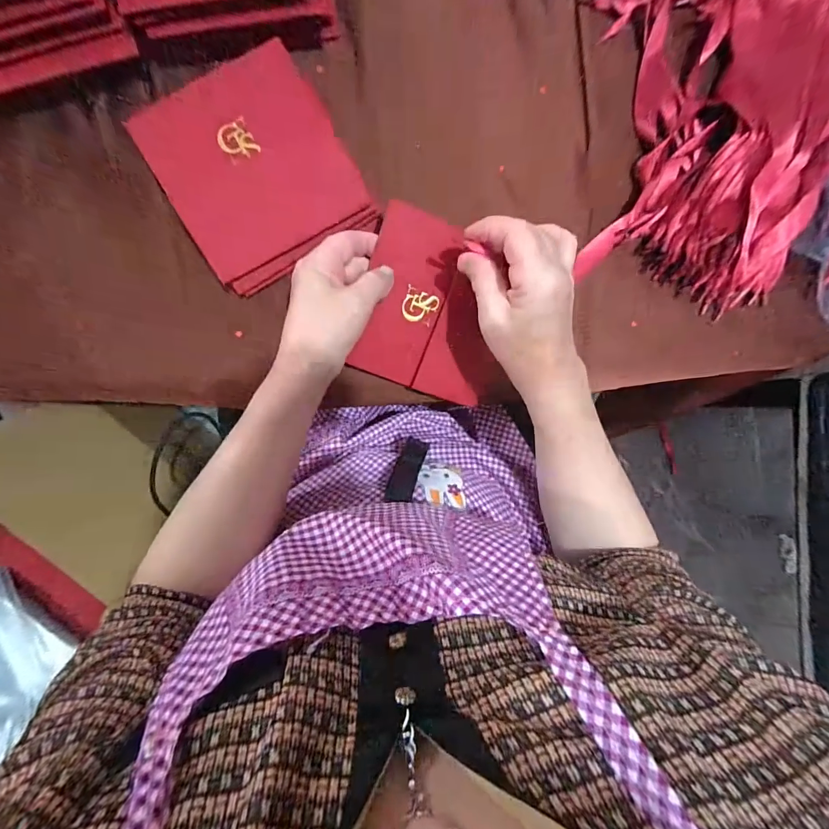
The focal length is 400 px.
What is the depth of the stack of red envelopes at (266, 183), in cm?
33.1
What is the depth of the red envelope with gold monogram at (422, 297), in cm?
34.7
